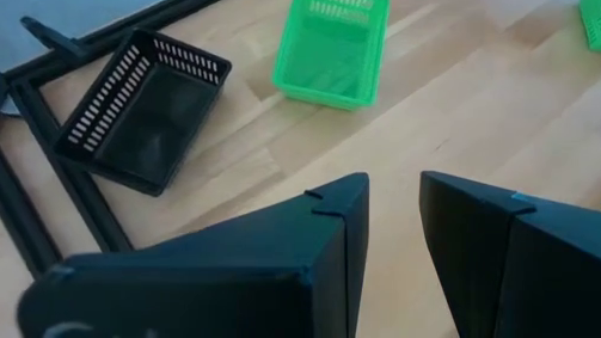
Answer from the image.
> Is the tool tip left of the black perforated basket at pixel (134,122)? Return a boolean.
False
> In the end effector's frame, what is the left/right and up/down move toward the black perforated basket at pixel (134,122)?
Left 0.250 metres / down 0.083 metres.
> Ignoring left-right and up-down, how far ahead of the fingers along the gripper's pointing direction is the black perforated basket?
0.296 metres.
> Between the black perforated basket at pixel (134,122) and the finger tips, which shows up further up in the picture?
The black perforated basket at pixel (134,122).
